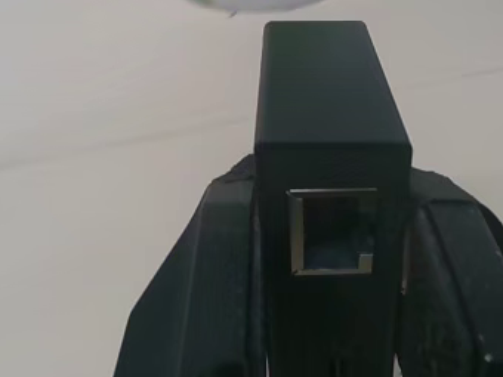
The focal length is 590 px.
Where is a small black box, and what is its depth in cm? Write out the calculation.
Pixel: (333, 145)
Edges: (261, 229), (403, 229)
Apparent size = 403 - 261 = 142 px
Actual size ≈ 1.9 cm
Depth = focal length * actual size / apparent size = 590 * 1.9 / 142 = 7.9 cm
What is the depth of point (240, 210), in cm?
7.7
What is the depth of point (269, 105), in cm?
8.4
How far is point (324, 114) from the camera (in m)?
0.080
